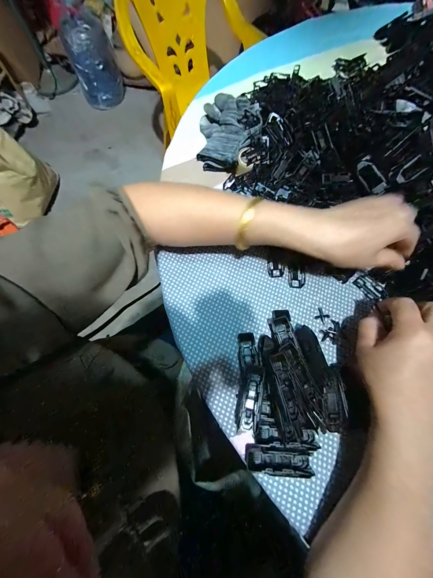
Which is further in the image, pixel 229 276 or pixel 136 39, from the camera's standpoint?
pixel 136 39

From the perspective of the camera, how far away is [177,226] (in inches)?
9.76

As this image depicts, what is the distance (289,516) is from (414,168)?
41.8 centimetres

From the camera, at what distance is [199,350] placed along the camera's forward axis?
0.882 feet

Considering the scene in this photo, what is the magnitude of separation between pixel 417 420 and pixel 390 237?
157 millimetres

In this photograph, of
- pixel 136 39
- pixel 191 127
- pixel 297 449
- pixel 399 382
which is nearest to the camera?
pixel 399 382

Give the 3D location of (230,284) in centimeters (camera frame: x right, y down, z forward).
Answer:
(1.9, -0.7, 29.7)

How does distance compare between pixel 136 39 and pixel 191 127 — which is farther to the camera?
pixel 136 39

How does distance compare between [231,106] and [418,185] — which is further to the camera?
[231,106]

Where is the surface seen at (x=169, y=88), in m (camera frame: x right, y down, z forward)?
(-0.181, -0.764, 0.845)

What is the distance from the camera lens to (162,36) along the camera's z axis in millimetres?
1015

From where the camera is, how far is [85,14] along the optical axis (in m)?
1.329

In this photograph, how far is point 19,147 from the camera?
113.9cm

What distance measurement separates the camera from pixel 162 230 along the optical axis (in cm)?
25.1

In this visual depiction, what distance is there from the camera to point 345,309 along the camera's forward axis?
287 mm

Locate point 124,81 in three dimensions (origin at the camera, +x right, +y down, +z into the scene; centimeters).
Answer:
(-71.1, -159.5, 170.4)

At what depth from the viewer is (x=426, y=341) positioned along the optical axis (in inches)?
7.16

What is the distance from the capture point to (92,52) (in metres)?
1.493

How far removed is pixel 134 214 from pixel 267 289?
0.603ft

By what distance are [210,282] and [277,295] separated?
0.091m

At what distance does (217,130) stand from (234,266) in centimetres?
24.8

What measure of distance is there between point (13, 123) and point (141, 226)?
2.172m

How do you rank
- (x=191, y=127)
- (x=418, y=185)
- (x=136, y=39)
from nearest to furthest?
(x=418, y=185) < (x=191, y=127) < (x=136, y=39)
